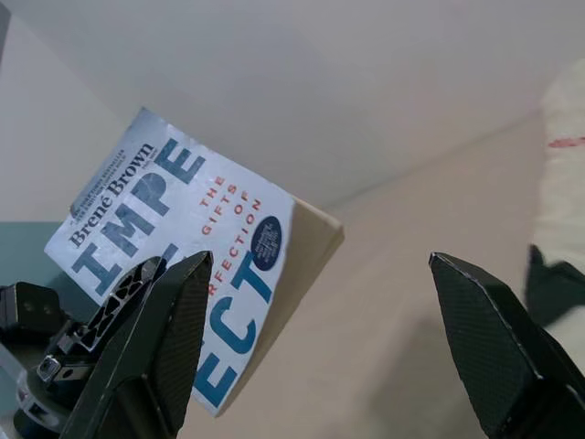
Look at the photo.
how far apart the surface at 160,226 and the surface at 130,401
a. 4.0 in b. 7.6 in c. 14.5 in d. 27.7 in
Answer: b
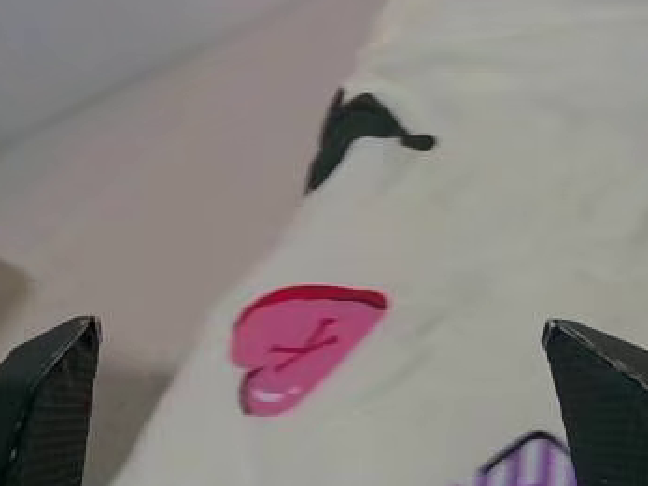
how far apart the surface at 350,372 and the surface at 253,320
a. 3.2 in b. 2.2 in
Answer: a
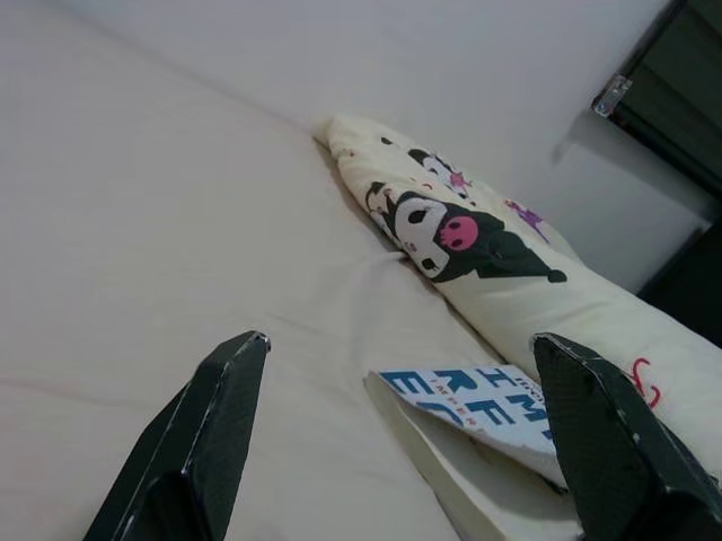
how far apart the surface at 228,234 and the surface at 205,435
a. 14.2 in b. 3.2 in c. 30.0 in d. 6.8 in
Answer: a
